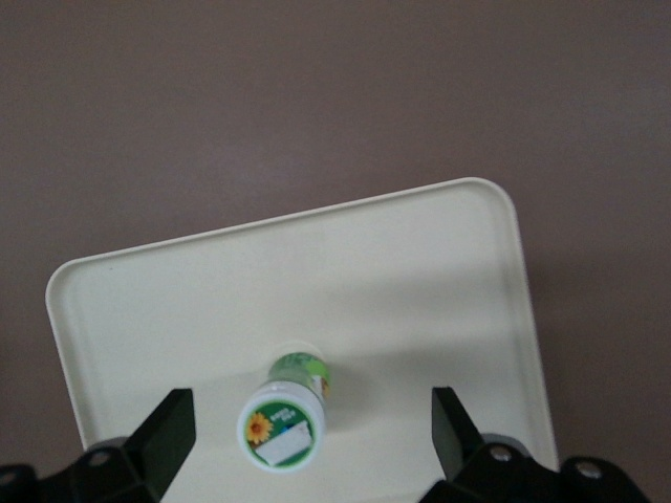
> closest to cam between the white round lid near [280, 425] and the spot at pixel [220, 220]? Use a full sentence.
Looking at the white round lid near [280, 425] and the spot at pixel [220, 220], the camera sits closer to the white round lid near [280, 425].
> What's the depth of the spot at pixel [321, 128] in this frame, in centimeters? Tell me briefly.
The spot at pixel [321, 128] is at a depth of 32.2cm.
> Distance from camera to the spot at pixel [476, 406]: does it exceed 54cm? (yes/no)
no
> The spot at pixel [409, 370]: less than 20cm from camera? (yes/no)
no
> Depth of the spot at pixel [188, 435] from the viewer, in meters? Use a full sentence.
The spot at pixel [188, 435] lies at roughly 0.134m from the camera.
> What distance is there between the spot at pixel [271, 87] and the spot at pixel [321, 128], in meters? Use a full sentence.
A straight line from the spot at pixel [271, 87] to the spot at pixel [321, 128] would be 0.052m long.
